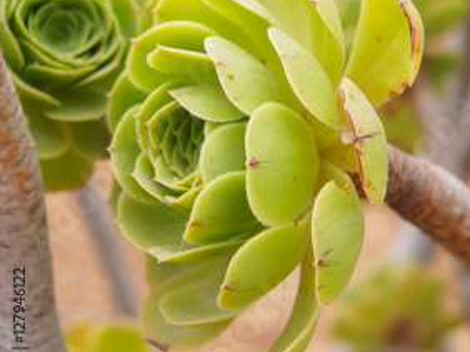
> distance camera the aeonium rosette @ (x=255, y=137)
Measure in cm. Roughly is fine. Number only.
45
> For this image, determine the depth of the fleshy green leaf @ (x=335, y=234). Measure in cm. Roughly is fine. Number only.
45
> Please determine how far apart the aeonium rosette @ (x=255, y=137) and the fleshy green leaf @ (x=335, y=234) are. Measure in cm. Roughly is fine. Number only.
4
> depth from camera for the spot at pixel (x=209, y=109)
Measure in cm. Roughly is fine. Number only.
48
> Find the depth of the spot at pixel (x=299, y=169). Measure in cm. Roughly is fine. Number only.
47
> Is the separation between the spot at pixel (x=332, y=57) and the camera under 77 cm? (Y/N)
Y
